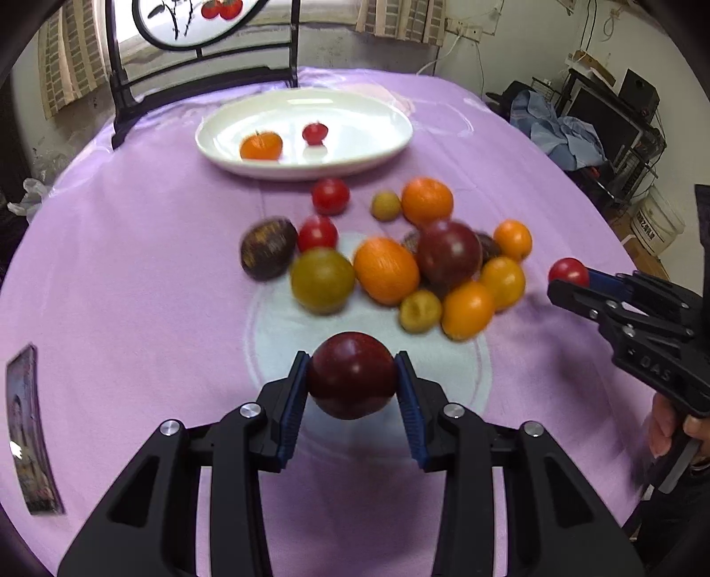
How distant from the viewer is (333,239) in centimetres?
18.4

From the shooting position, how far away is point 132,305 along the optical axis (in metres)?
0.16

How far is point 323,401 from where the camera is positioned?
102mm

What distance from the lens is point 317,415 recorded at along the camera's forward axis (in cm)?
13.9

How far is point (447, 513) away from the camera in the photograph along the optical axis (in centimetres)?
4.4

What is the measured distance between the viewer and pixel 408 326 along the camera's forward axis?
0.16m

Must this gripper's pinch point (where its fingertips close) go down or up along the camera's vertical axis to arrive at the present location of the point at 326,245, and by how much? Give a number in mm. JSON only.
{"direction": "up", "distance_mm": 66}

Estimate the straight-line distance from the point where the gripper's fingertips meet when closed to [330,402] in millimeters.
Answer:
32

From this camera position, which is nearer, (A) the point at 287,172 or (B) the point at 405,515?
(B) the point at 405,515

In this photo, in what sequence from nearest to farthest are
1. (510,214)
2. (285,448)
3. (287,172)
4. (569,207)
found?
(285,448) → (287,172) → (510,214) → (569,207)

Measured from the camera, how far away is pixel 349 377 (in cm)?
9.6

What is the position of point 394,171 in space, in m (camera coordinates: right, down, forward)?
(0.047, -0.129, 0.271)

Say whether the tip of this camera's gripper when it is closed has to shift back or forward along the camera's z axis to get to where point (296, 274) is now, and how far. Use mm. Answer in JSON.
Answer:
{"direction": "forward", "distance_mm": 25}

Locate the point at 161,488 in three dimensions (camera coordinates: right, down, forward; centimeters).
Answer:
(-4.5, 4.6, 4.0)

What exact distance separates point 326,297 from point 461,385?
101 mm

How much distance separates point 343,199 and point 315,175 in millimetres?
38

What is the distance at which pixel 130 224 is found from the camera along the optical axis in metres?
0.20

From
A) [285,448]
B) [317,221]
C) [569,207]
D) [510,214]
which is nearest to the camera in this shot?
[285,448]

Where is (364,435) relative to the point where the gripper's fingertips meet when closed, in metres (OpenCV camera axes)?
(0.008, 0.044, 0.005)

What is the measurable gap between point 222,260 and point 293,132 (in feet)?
0.69

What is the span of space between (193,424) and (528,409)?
21.5 centimetres

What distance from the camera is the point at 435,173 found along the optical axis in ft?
0.92

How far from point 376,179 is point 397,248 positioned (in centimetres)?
12.9

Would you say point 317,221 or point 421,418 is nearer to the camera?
point 421,418

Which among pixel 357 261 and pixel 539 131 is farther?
pixel 539 131

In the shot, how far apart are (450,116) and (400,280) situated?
1.296 feet

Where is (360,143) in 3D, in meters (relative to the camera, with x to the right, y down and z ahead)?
(0.011, -0.175, 0.288)
